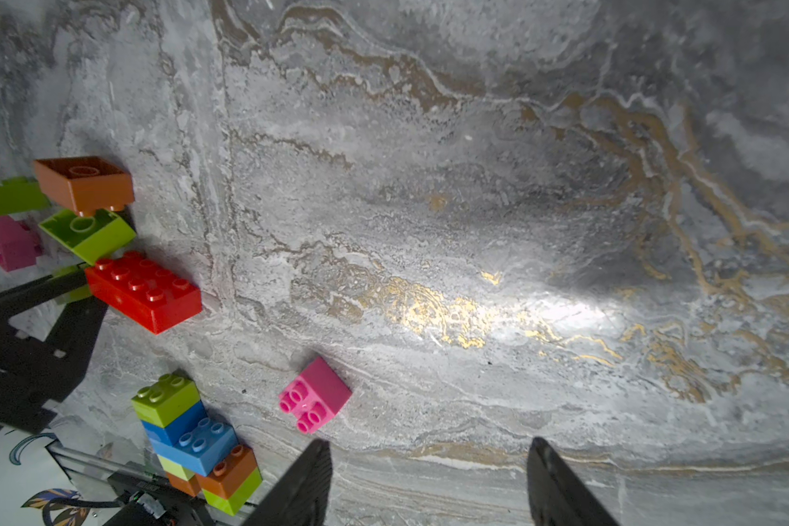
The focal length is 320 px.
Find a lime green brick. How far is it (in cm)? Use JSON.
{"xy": [163, 400], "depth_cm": 25.4}
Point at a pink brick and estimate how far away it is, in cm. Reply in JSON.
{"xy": [315, 396], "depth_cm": 18.9}
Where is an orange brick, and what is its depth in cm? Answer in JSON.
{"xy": [230, 473], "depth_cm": 26.1}
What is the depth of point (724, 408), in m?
0.13
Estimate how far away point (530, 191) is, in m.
0.12
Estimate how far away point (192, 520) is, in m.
0.36
